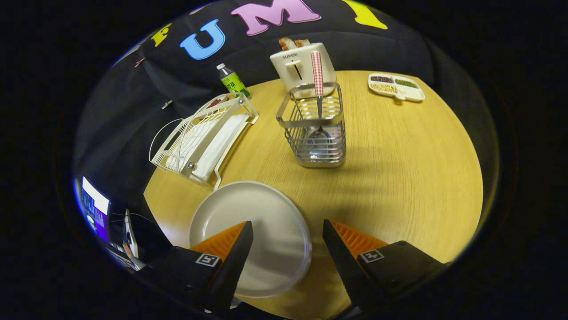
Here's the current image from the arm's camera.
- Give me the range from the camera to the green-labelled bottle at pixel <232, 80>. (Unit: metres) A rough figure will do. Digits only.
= 0.39
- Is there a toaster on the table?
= Yes, there is a toaster on the table.
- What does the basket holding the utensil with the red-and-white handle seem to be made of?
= The basket seems to be made of metal.
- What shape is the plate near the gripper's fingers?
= The plate is round.
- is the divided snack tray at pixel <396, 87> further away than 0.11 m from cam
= yes
